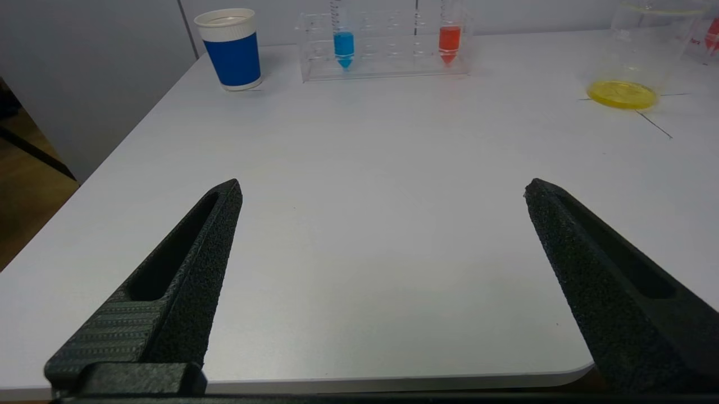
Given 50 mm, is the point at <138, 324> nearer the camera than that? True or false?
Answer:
false
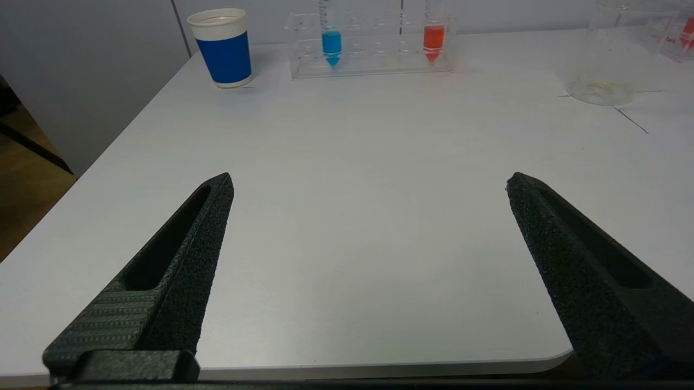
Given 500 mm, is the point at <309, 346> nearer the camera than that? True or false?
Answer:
true
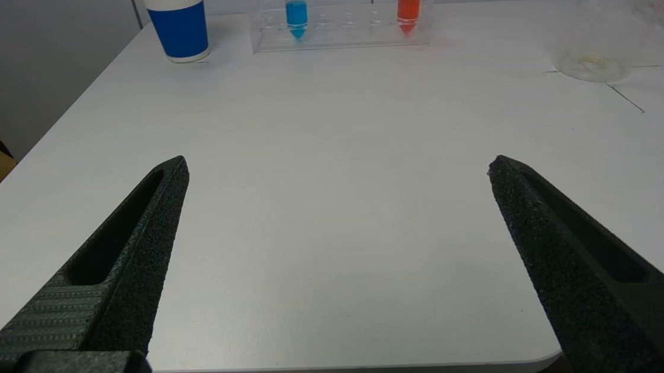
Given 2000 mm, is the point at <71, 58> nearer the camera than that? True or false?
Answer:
true
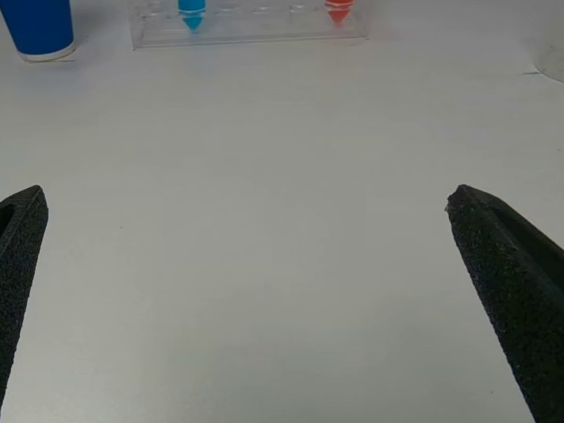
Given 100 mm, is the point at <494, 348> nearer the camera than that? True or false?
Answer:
false
